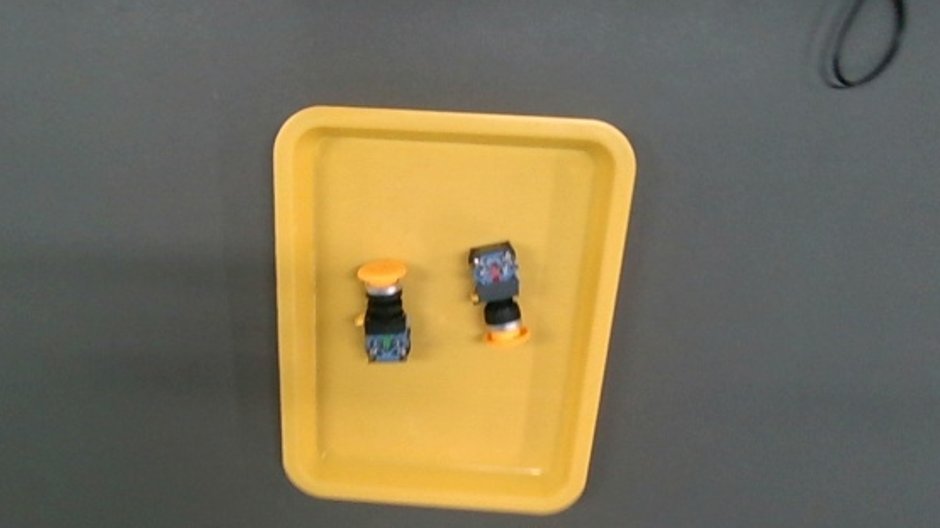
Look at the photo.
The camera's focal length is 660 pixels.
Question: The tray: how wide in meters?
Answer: 0.264 m

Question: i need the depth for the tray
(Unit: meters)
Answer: 0.586 m

